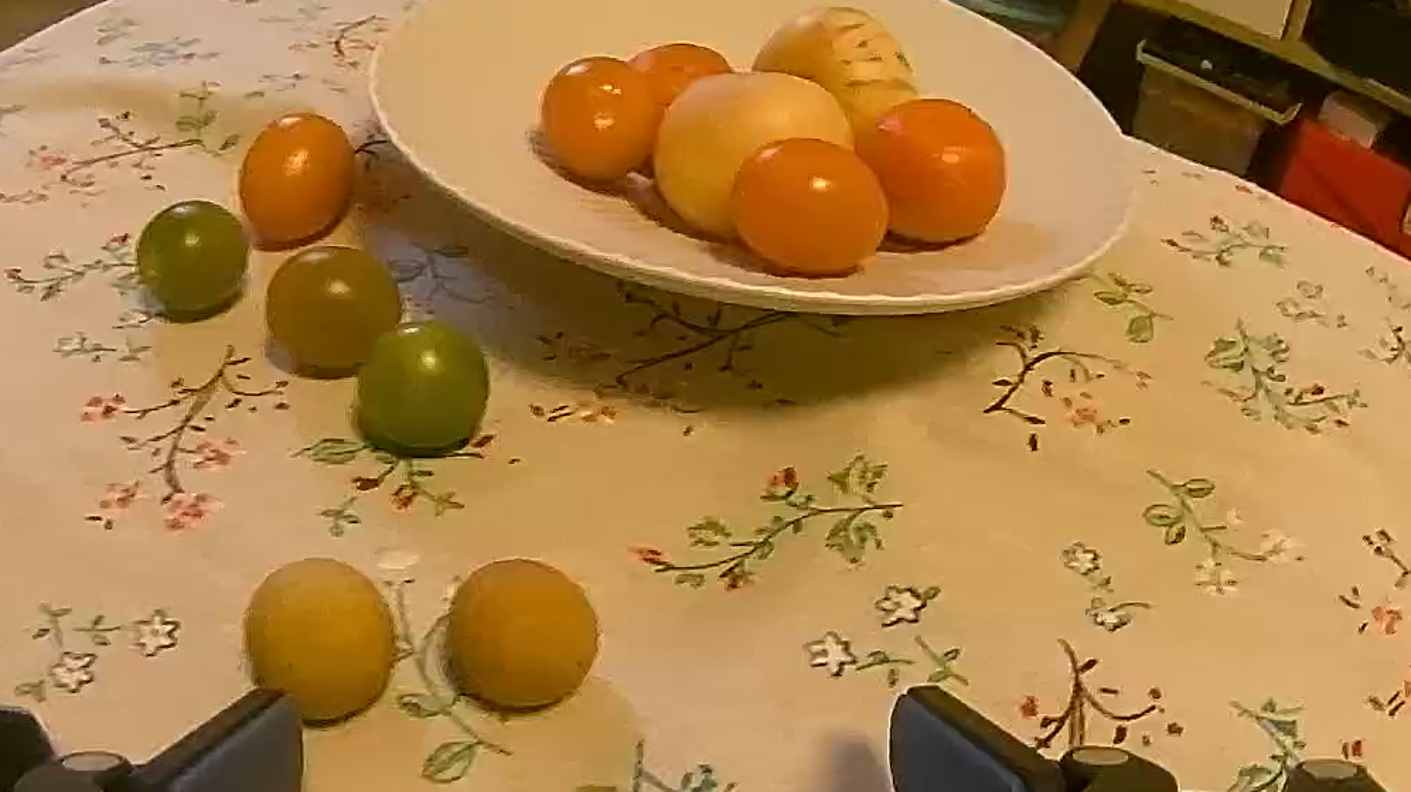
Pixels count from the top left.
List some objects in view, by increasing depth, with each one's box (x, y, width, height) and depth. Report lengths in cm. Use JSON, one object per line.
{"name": "pale yellow fruit", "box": [245, 559, 151, 165], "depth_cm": 16.6}
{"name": "pale yellow fruit", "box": [447, 560, 152, 150], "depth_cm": 17.0}
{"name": "green cherry tomato", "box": [357, 320, 131, 134], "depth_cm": 21.3}
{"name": "orange tomato", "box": [730, 137, 159, 139], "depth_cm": 21.8}
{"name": "green cherry tomato", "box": [266, 246, 136, 127], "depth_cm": 23.0}
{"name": "orange tomato", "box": [856, 99, 150, 144], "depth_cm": 23.4}
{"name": "pale yellow fruit", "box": [654, 72, 199, 166], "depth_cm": 24.3}
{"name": "green cherry tomato", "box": [134, 201, 115, 117], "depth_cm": 24.3}
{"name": "orange tomato", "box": [541, 57, 124, 128], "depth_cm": 25.4}
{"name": "pale yellow fruit", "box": [754, 7, 164, 126], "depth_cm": 26.6}
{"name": "orange tomato", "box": [239, 112, 116, 136], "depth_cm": 26.6}
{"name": "orange tomato", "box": [630, 42, 102, 70], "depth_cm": 28.0}

